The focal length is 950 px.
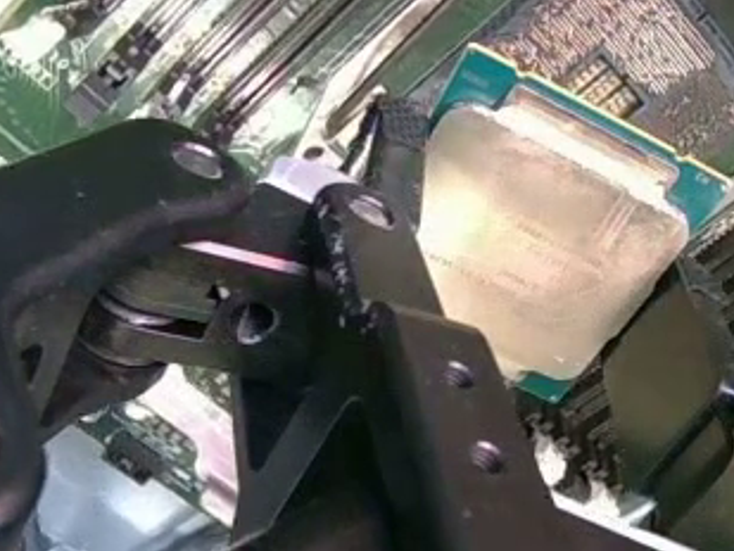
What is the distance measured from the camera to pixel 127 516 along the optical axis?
27.4cm

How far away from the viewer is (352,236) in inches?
4.21

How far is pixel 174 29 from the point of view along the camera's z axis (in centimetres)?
18.0

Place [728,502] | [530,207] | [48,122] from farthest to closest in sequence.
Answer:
[48,122] > [530,207] > [728,502]

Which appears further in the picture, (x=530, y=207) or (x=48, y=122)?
(x=48, y=122)

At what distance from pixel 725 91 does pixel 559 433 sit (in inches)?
3.36

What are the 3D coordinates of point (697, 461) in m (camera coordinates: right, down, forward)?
(0.042, 0.024, 0.117)

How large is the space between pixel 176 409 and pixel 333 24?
76mm

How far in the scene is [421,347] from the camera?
8.7cm

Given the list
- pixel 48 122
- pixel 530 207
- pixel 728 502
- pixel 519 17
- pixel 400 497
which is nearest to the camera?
pixel 400 497

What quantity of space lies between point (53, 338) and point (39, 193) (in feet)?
0.044

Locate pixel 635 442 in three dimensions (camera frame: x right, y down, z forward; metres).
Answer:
(0.039, 0.024, 0.132)

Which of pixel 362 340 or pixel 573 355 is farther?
pixel 573 355

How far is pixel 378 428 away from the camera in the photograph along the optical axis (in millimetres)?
83

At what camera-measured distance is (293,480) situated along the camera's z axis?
0.096 metres

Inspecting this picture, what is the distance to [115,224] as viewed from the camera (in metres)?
0.091

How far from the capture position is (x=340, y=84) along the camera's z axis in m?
0.185

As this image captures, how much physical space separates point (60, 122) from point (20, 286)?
125 mm

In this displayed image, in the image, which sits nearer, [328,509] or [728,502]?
[328,509]

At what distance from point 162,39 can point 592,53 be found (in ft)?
0.263

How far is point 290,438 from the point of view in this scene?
101 millimetres

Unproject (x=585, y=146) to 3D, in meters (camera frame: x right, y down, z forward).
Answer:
(0.032, -0.019, 0.134)
